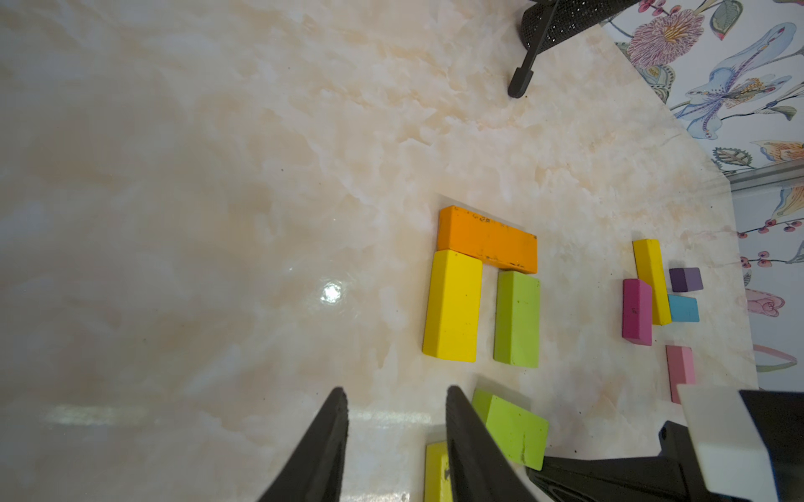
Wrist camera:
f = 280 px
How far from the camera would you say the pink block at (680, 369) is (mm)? 325mm.
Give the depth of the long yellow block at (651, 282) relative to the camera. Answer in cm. 31.6cm.
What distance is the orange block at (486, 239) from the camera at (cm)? 19.1cm.
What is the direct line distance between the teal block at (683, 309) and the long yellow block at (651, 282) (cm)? 8.0cm.
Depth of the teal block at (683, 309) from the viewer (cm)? 34.5cm.
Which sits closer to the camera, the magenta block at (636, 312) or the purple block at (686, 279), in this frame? The magenta block.
